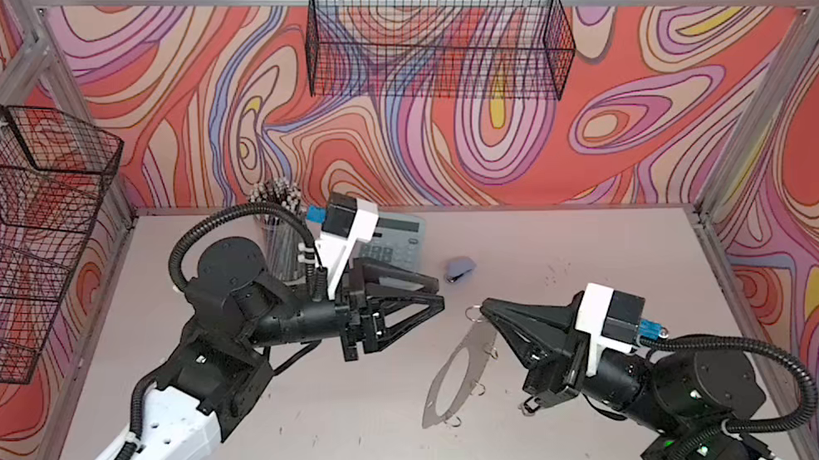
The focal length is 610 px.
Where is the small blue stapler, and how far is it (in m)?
(466, 265), 1.137 m
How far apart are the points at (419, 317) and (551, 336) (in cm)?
12.4
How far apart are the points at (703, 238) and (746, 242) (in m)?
0.084
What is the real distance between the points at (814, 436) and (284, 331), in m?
0.910
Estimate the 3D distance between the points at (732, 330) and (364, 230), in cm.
82.2
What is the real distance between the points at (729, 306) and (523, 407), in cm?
46.3
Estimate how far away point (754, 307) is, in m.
1.146
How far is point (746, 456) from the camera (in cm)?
54.5
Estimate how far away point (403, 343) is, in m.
0.584
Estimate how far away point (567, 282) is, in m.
1.139
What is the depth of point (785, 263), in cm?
103.4
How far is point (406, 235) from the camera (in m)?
1.168
